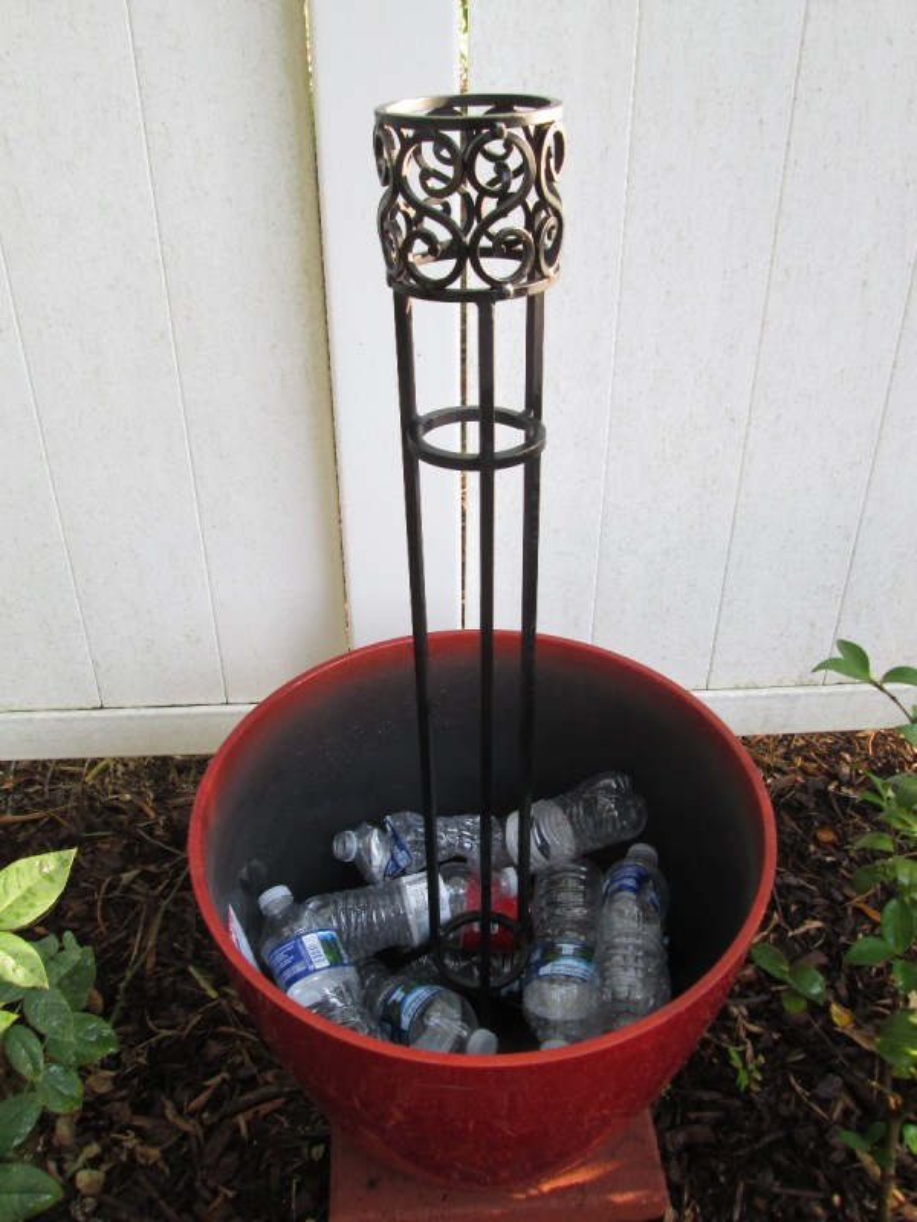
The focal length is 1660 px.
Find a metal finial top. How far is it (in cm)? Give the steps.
Location: (469, 194)
Opposite edges: (469, 300), (471, 93)
Apparent size = √((471 − 469)² + (300 − 93)²) = 207 px
Physical size ≈ 14.2 cm
Distance = focal length × physical size / apparent size = 1660 × 14.2 / 207 = 113.9 cm
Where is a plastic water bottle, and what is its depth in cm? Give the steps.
Location: (404, 908)
Opposite edges: (329, 924), (517, 880)
Apparent size = √((517 − 329)² + (924 − 880)²) = 193 px
Physical size ≈ 18.4 cm
Distance = focal length × physical size / apparent size = 1660 × 18.4 / 193 = 158.3 cm
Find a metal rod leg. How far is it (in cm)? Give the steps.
Location: (417, 587)
Opposite edges: (399, 294), (436, 949)
Apparent size = √((436 − 399)² + (949 − 294)²) = 656 px
Physical size ≈ 50.3 cm
Distance = focal length × physical size / apparent size = 1660 × 50.3 / 656 = 127.3 cm
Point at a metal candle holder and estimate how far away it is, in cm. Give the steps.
Location: (474, 261)
Opposite edges: (466, 101), (482, 1002)
Apparent size = √((482 − 466)² + (1002 − 101)²) = 901 px
Physical size ≈ 62.7 cm
Distance = focal length × physical size / apparent size = 1660 × 62.7 / 901 = 115.5 cm
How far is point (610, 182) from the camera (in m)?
1.523
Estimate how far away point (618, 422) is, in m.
1.666
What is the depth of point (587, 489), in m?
1.706
